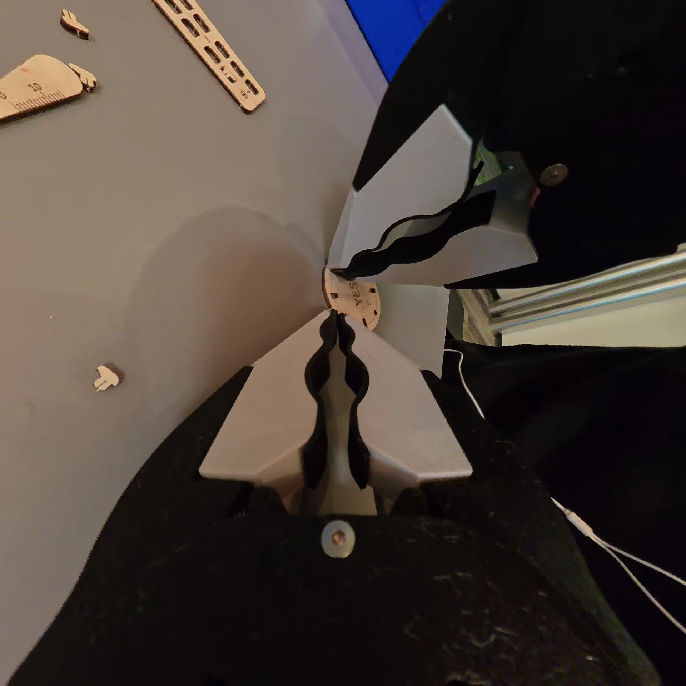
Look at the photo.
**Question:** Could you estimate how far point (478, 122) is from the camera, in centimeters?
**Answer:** That's 7.6cm.

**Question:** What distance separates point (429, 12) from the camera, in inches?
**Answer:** The depth is 10.2in.

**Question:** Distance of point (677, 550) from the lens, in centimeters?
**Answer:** 15.5cm, roughly.

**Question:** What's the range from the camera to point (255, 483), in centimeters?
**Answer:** I'd say 6.3cm.

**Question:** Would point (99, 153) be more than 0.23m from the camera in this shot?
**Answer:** no

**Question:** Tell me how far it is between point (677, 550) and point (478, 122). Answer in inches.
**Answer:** My estimate is 9.3in.

